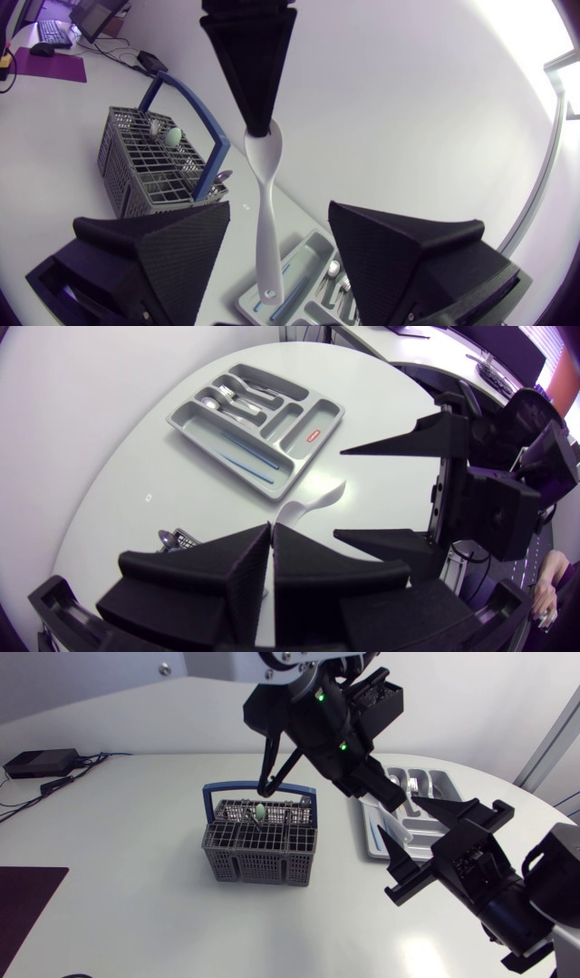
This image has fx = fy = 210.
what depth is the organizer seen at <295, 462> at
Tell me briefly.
Around 0.392 metres.
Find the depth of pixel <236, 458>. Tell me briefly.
Roughly 0.444 metres from the viewpoint.
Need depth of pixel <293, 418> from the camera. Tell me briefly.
Somewhere near 0.479 metres.
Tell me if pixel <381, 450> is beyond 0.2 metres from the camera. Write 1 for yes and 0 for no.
0
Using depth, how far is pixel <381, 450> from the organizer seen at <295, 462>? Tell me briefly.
I'd say 0.272 metres.
